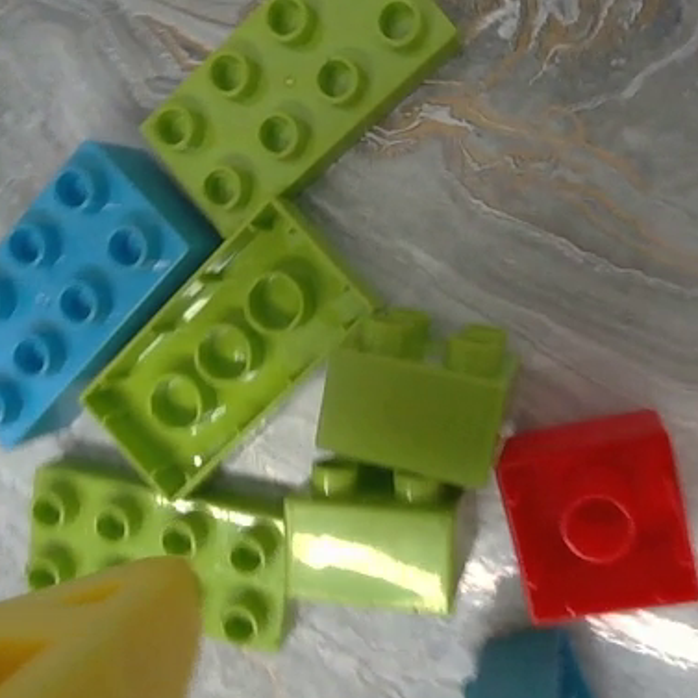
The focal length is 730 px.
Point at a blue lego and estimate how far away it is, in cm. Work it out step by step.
Pixel: (102, 247)
Opposite edges: (4, 242), (124, 341)
Size in pixels = √((124 − 4)² + (341 − 242)²) = 156 px
Physical size ≈ 3.1 cm
Depth = focal length × physical size ÷ size in pixels = 730 × 3.1 ÷ 156 = 14.5 cm
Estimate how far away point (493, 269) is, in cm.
15.2
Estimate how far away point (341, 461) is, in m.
0.138
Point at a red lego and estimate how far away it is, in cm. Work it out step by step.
Pixel: (587, 487)
Opposite edges: (513, 535), (681, 502)
Size in pixels = √((681 − 513)² + (535 − 502)²) = 171 px
Physical size ≈ 3.1 cm
Depth = focal length × physical size ÷ size in pixels = 730 × 3.1 ÷ 171 = 13.2 cm
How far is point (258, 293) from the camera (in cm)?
15.0
